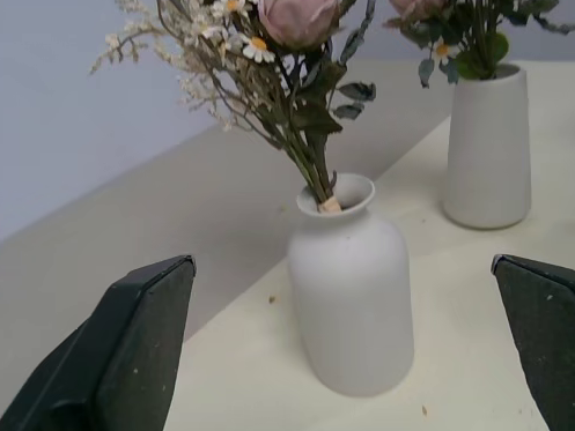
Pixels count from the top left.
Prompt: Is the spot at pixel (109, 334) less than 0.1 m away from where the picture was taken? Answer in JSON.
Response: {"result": true}

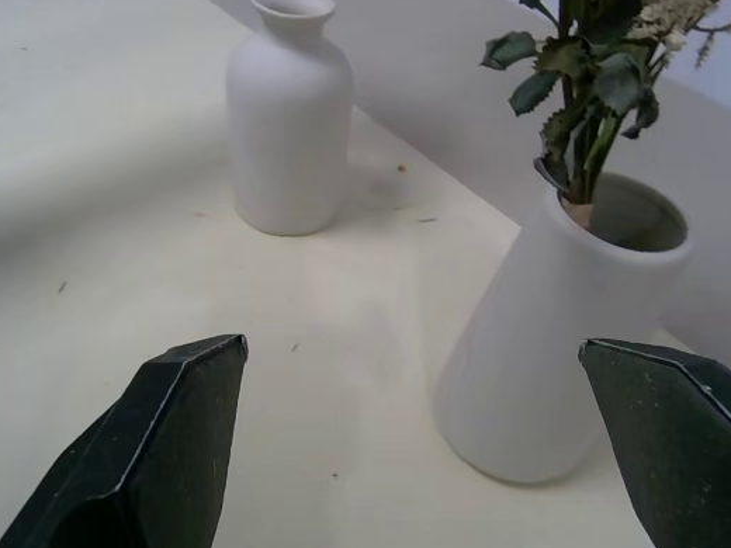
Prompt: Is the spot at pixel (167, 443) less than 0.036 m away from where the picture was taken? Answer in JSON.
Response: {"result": false}

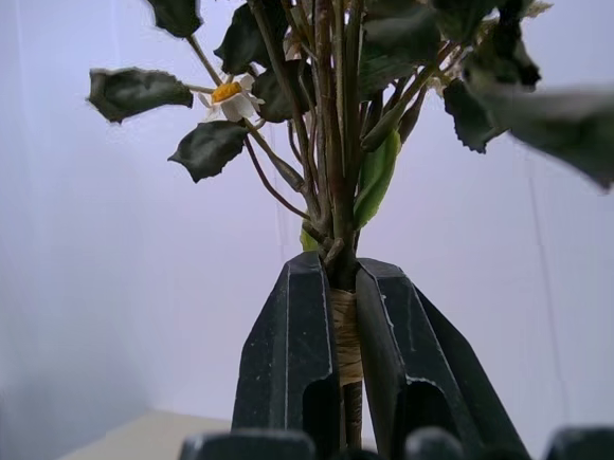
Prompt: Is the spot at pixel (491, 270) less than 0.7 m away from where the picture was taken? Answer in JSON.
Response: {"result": true}

